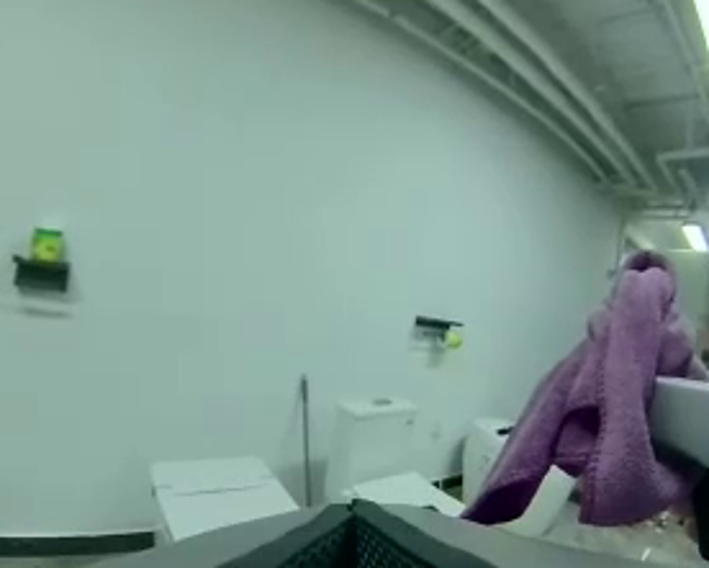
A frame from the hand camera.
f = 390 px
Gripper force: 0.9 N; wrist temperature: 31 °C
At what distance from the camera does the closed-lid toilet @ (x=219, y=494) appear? About 1.06 meters.
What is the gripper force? The gripper force is 0.9 N.
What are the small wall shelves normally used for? They are used to hold small items up off the floor.
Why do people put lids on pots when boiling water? A lid traps heat, so the water boils faster.
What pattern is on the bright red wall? The wall is plain and pale, not red.
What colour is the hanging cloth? Purple.
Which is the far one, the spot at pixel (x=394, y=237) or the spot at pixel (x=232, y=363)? The spot at pixel (x=394, y=237).
